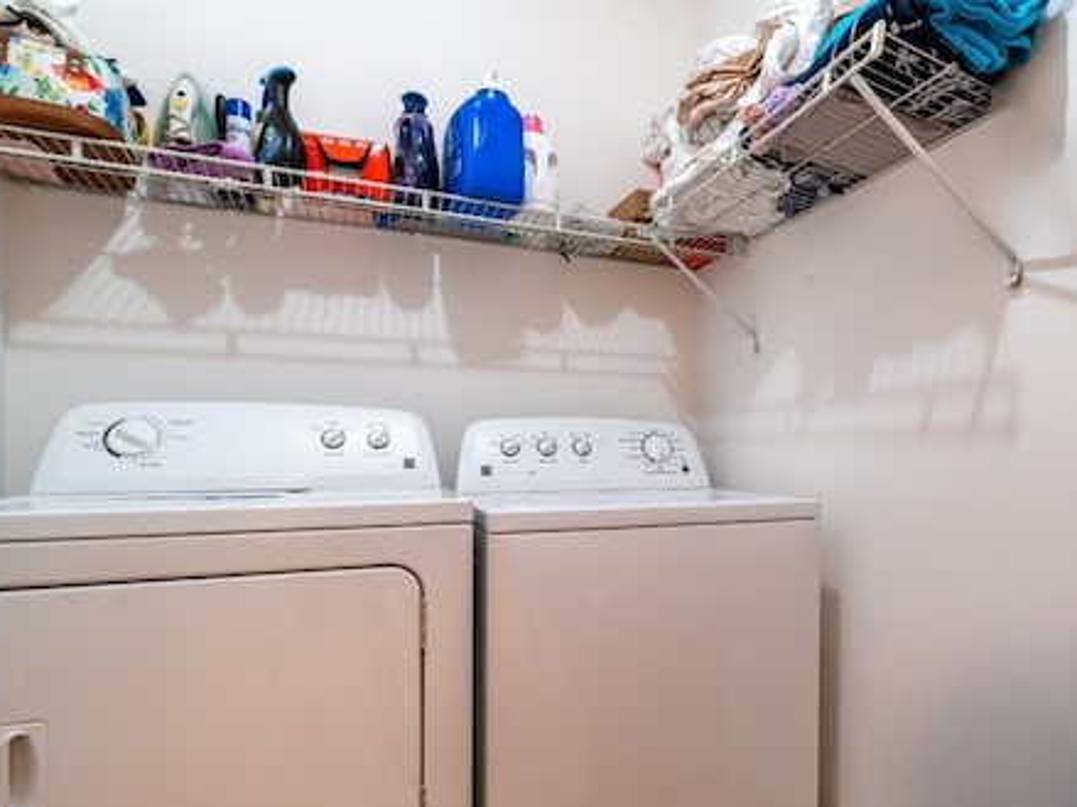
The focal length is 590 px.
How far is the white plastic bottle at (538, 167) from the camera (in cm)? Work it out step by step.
Edges: (538, 115), (541, 209)
Actual size ≈ 24.5 cm
Apparent size = √((541 − 538)² + (209 − 115)²) = 94 px
Distance from the camera = focal length × actual size ÷ apparent size = 590 × 24.5 ÷ 94 = 153.8 cm
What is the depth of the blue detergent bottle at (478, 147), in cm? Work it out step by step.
Edges: (490, 76), (486, 217)
Actual size ≈ 34.2 cm
Apparent size = √((490 − 486)² + (217 − 76)²) = 141 px
Distance from the camera = focal length × actual size ÷ apparent size = 590 × 34.2 ÷ 141 = 143.1 cm
